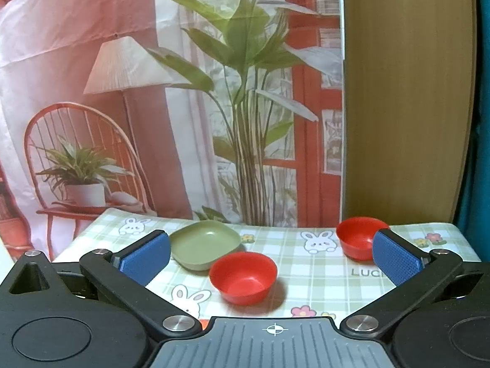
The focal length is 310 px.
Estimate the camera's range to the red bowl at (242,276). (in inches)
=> 22 inches
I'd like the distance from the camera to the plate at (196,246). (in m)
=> 0.64 metres
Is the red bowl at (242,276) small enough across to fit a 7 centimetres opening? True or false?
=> False
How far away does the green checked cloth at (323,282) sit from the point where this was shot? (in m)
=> 0.55 metres
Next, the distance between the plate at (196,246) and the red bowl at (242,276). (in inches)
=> 6 inches
